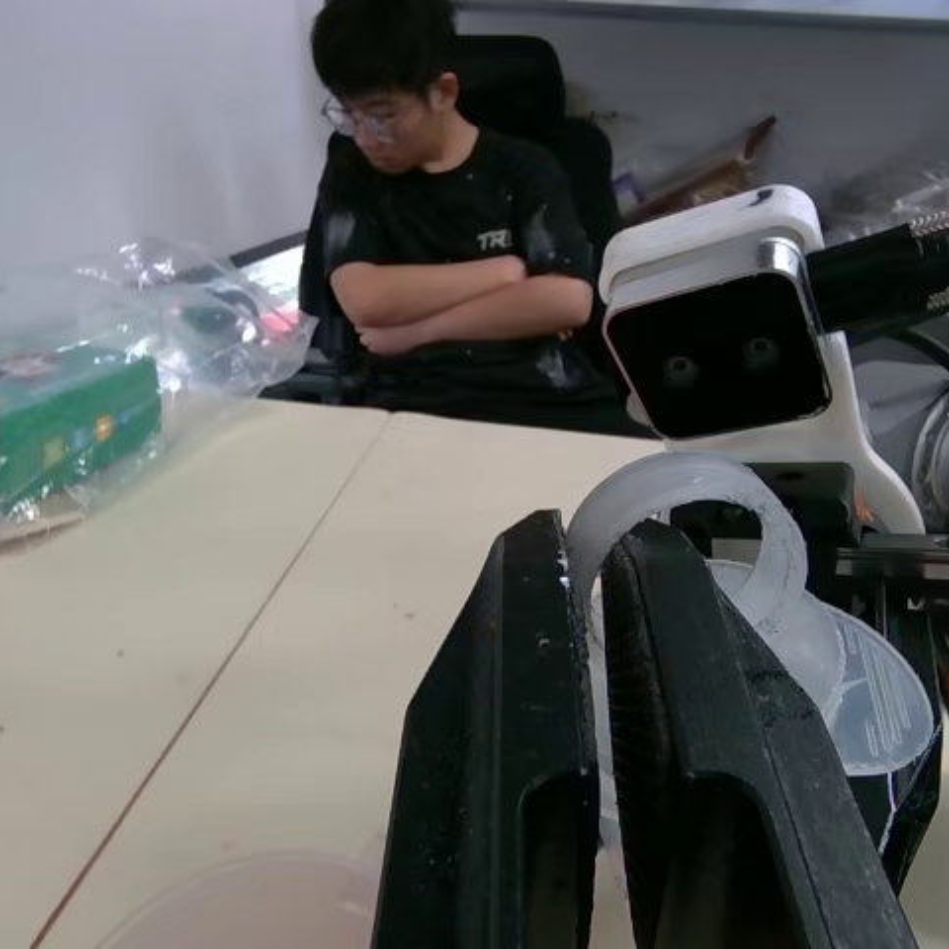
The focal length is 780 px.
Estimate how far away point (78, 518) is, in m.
0.514
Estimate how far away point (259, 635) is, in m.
0.427
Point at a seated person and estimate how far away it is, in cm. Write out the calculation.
Position in the image: (443, 236)
Edges: (326, 260), (568, 193)
Size in pixels = √((568 − 326)² + (260 − 193)²) = 251 px
True size ≈ 35.7 cm
Distance from the camera = focal length × true size ÷ size in pixels = 780 × 35.7 ÷ 251 = 110.9 cm
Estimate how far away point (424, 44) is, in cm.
92.7
